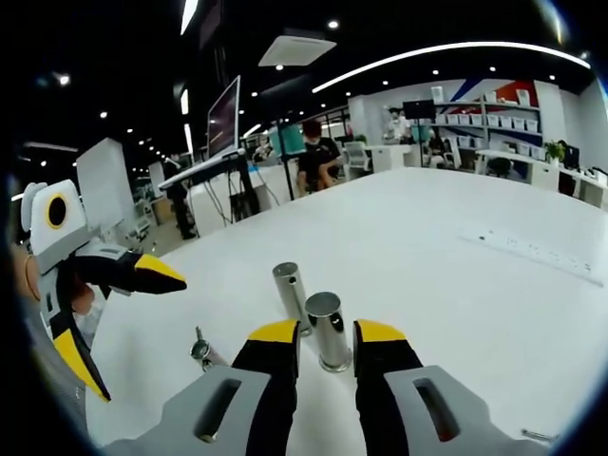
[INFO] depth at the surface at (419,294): 173mm
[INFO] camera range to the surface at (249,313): 191mm
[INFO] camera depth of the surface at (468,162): 3588mm
